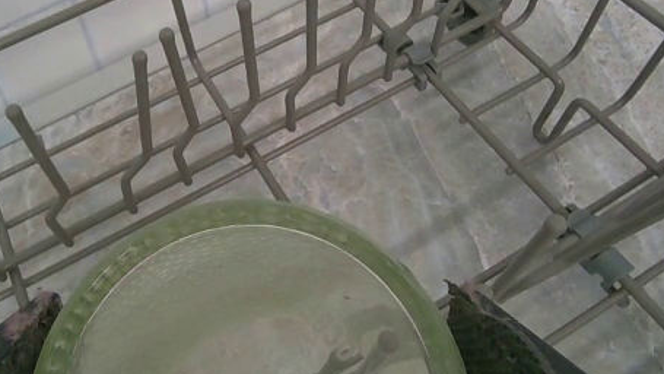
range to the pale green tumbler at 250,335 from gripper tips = 0.2 centimeters
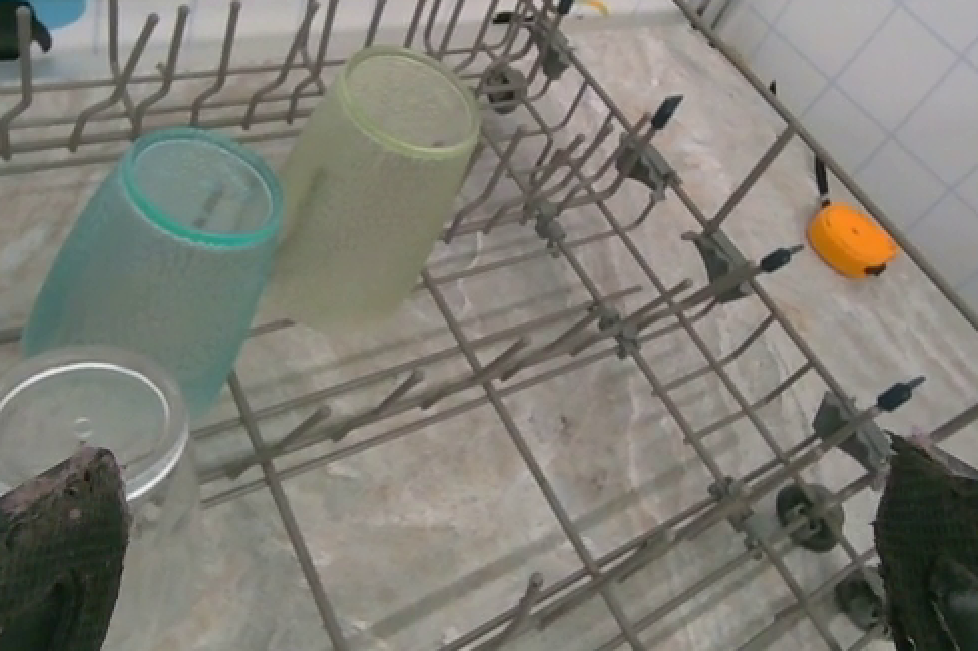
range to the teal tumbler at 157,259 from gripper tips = 18.5 centimeters
